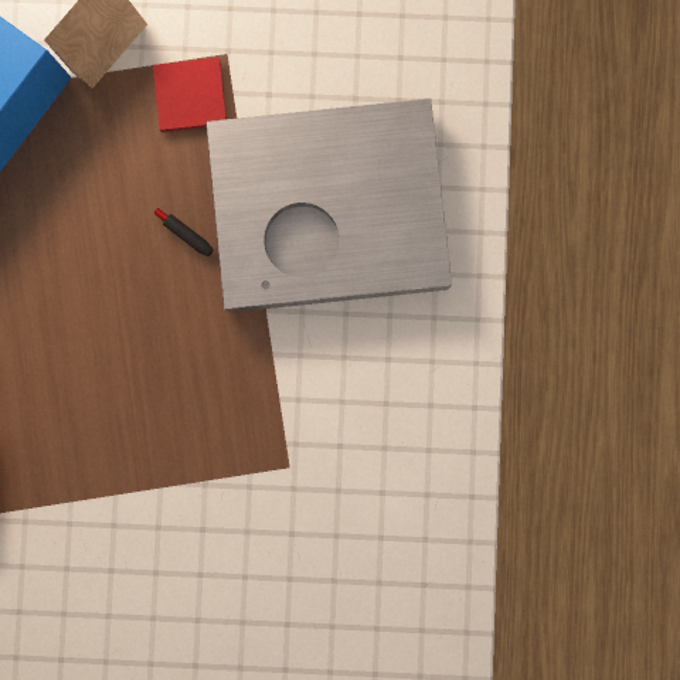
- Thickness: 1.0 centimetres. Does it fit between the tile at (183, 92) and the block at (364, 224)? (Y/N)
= N
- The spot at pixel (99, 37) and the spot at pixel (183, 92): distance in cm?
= 6.8
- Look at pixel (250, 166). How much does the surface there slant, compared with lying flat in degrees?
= 0
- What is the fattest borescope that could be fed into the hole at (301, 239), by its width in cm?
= 5.3
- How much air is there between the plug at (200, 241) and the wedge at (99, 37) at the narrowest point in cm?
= 10.4
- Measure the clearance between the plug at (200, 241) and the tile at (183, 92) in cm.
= 5.7
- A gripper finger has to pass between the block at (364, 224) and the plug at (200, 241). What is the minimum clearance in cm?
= 0.6
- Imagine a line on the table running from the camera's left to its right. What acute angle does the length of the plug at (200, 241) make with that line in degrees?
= 38
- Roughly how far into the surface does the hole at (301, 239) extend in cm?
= 1.2
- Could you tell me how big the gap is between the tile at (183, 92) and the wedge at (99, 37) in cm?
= 2.6
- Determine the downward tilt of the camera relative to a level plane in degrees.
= 87
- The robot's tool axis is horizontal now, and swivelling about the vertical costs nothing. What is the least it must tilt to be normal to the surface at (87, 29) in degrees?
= 19
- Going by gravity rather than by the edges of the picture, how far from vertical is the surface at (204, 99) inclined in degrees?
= 90
